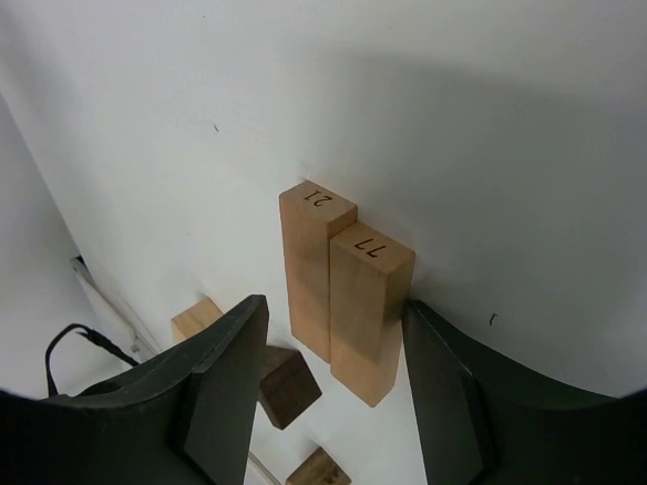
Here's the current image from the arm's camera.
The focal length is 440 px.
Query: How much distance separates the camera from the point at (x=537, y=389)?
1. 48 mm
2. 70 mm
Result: 2
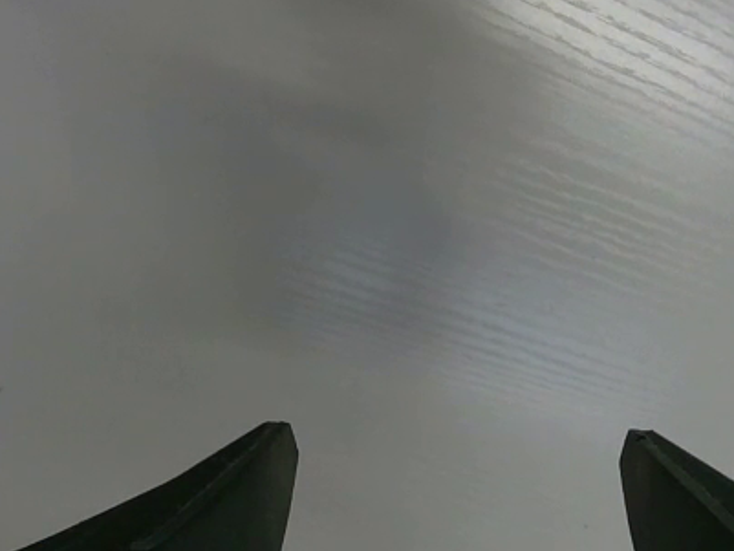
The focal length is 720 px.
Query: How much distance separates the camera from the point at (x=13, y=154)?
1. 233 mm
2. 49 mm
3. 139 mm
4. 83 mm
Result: 1
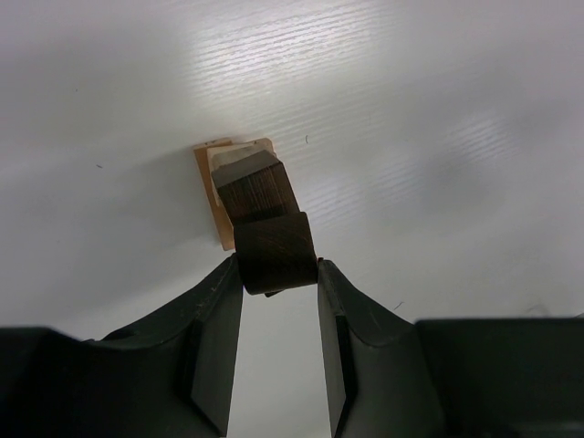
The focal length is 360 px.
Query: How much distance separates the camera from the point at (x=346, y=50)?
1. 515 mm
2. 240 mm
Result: 2
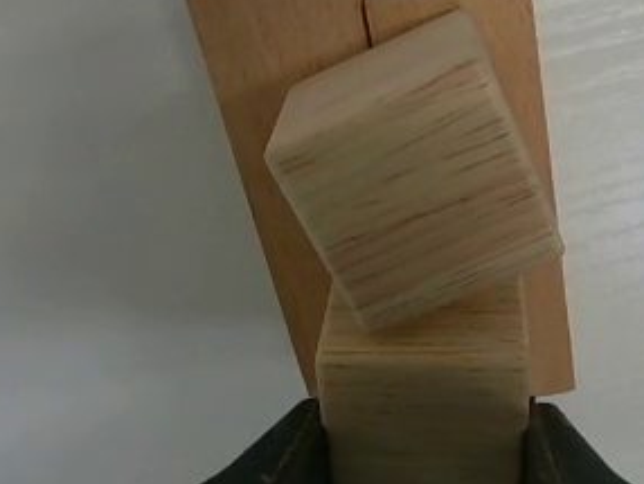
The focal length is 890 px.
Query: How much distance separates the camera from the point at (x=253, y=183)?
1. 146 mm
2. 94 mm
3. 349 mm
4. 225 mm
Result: 1
